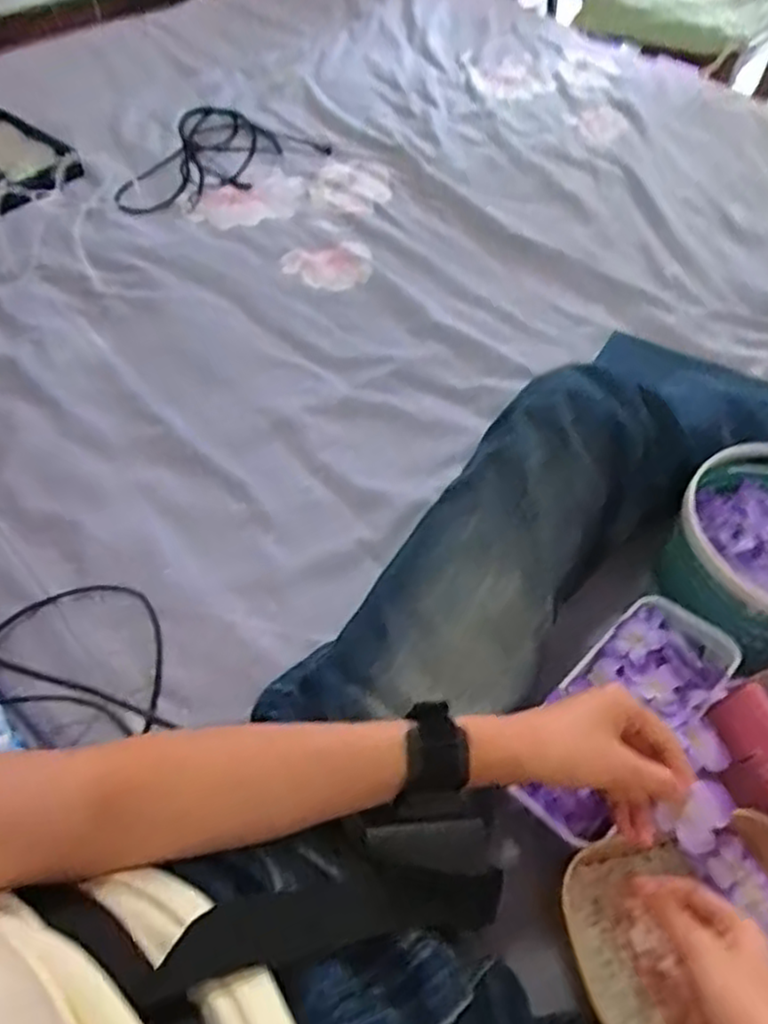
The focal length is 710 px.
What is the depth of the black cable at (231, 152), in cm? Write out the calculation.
Edges: (124, 214), (319, 141)
Physical size ≈ 30.7 cm
Apparent size = √((319 − 124)² + (214 − 141)²) = 208 px
Distance from the camera = focal length × physical size / apparent size = 710 × 30.7 / 208 = 104.8 cm
